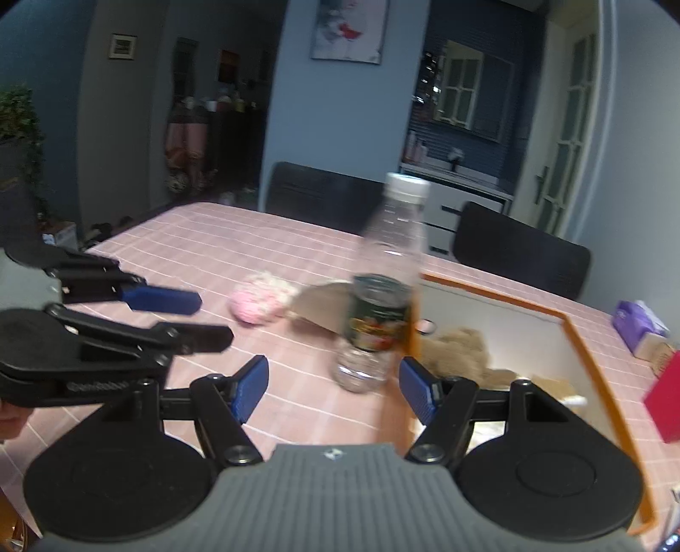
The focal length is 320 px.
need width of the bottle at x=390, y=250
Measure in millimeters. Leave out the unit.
55
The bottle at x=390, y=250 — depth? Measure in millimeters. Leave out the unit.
270
